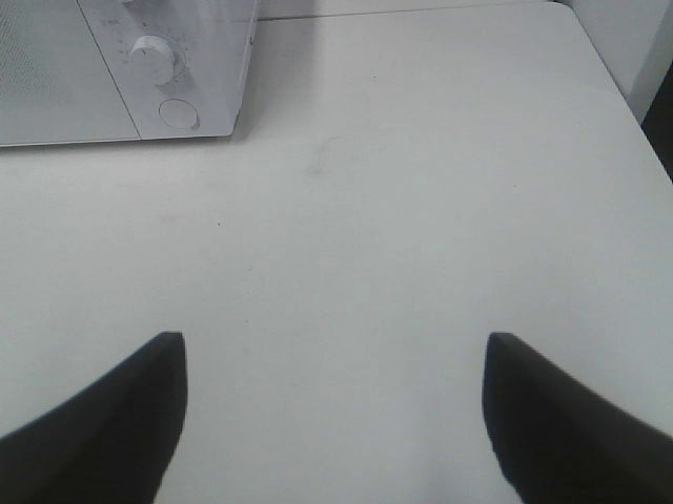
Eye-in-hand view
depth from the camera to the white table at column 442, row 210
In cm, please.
45.8 centimetres.

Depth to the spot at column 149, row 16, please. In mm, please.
422 millimetres.

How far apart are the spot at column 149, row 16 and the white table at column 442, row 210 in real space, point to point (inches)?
11.3 inches.

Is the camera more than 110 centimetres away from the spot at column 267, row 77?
Nope.

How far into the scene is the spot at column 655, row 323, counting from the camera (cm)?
37.5 centimetres.

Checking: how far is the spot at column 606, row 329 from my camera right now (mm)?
375 millimetres.

